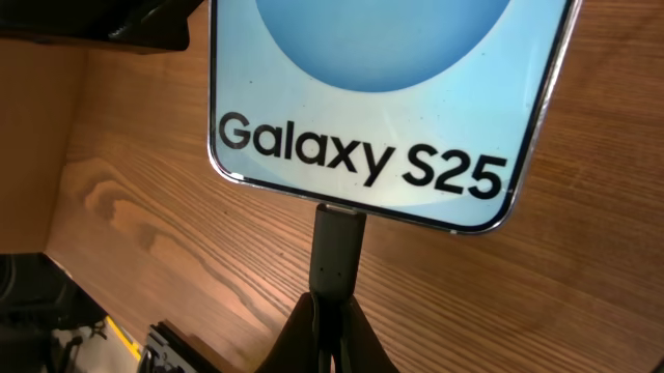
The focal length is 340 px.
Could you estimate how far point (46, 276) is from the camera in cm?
134.3

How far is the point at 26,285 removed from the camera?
129.1 centimetres

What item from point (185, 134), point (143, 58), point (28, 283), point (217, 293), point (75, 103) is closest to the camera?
point (217, 293)

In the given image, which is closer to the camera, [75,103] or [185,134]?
[185,134]

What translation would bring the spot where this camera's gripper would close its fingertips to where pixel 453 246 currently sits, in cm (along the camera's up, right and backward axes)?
(-2.0, 11.4, -21.1)

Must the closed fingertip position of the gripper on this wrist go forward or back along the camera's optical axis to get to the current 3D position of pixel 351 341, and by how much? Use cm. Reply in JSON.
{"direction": "back", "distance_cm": 3.0}

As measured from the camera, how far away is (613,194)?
25.3cm

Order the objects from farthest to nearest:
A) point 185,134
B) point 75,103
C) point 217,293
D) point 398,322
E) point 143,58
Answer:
1. point 75,103
2. point 143,58
3. point 185,134
4. point 217,293
5. point 398,322

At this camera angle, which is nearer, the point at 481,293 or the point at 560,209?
the point at 560,209

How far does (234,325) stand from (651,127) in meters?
0.457

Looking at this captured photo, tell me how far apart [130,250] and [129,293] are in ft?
0.228

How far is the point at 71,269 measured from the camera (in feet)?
2.068

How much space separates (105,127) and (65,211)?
19.7cm

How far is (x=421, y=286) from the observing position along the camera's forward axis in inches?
12.47

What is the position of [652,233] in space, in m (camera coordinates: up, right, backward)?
(-0.035, 0.234, -0.241)

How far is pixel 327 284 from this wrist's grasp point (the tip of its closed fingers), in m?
0.011

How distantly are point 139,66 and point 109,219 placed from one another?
268mm

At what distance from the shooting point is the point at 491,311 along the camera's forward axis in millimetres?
287

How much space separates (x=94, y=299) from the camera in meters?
0.584

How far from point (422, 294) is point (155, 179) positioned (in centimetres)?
43.1

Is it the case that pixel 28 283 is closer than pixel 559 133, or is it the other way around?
pixel 559 133

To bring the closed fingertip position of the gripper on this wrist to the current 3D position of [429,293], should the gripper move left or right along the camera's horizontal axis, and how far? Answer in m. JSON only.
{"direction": "right", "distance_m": 0.094}

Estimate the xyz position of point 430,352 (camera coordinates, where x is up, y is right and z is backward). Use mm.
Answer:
(-155, 94, -309)

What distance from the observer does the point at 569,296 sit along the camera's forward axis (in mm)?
262

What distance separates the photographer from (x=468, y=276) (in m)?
0.298

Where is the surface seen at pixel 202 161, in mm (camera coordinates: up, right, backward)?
(34, -178, -475)

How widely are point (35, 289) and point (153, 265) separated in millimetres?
1247
